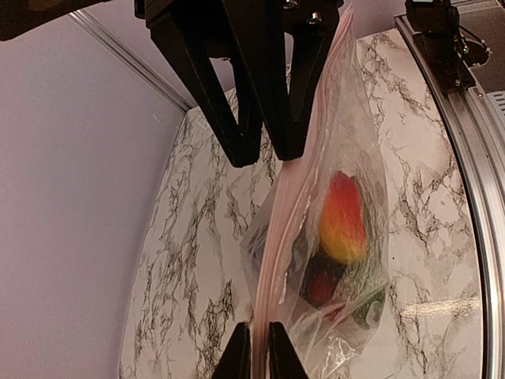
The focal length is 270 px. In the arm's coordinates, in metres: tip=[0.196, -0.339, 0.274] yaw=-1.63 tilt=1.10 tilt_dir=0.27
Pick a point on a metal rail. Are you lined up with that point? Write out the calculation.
Metal rail: pixel (473, 159)
Going straight down, the gripper lands at: (259, 333)
Offset right in the picture ≈ 0.198 m
Offset up in the picture ≈ 0.194 m
Picture right, in the arm's axes = (cos(yaw), sin(yaw)) = (cos(-1.63), sin(-1.63)) = (-0.059, -0.998)
Picture up, in the arm's axes = (-sin(yaw), cos(yaw)) = (0.998, -0.059)
Move = offset right × picture right + offset up × picture up = 0.198 × (-0.059, -0.998) + 0.194 × (0.998, -0.059) = (0.182, -0.209) m
Goal = tip + move = (0.196, -0.339) + (0.182, -0.209) = (0.378, -0.548) m
Length of the move = √(0.182² + (-0.209)²) = 0.277 m
Lined up (within 0.02 m)? 0.277 ≥ 0.02, so no
